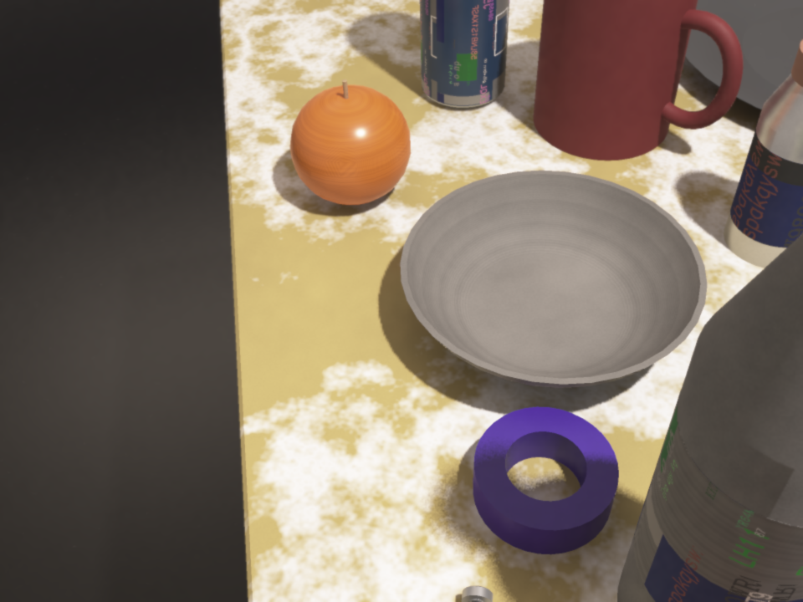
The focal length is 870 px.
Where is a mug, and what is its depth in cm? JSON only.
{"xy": [623, 74], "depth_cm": 46.1}
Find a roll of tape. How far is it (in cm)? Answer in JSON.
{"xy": [535, 516], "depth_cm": 32.7}
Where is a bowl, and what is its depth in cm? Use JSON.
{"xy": [553, 278], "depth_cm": 43.4}
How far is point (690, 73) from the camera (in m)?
0.562
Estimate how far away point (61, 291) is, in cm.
151.1
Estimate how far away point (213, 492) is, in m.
1.225
